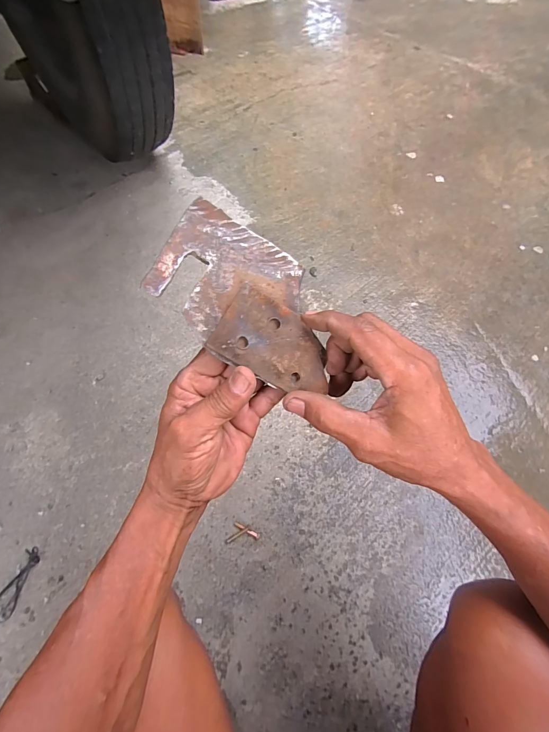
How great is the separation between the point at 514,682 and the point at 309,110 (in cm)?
181.5

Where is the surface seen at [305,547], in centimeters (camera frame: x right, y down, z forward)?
(5.7, 33.3, 63.5)

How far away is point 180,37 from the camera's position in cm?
182.3

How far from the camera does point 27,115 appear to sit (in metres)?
1.446

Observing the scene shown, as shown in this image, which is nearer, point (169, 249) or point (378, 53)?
point (169, 249)

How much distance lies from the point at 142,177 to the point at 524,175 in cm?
135.9

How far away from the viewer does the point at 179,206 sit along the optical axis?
3.664 ft

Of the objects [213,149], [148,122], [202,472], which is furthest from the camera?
[213,149]

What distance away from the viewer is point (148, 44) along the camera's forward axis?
807 mm

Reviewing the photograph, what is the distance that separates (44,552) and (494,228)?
4.547 feet

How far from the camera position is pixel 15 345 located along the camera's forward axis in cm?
87.1

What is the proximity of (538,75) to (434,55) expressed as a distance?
0.495 metres

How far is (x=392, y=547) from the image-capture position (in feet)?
2.082

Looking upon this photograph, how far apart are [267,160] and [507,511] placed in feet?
4.434

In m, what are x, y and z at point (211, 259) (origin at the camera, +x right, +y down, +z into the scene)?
(-0.046, -0.077, 0.245)

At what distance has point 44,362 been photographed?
847mm

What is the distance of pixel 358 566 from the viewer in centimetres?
61.9

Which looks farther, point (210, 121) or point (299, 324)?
point (210, 121)

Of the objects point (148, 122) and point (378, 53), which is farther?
point (378, 53)

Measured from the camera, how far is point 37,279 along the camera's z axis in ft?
3.272

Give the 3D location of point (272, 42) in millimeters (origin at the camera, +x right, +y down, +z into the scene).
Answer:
(-12, -1905, 1960)

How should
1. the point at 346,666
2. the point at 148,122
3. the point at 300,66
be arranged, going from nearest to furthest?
1. the point at 346,666
2. the point at 148,122
3. the point at 300,66

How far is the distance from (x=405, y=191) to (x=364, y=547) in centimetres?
109.6
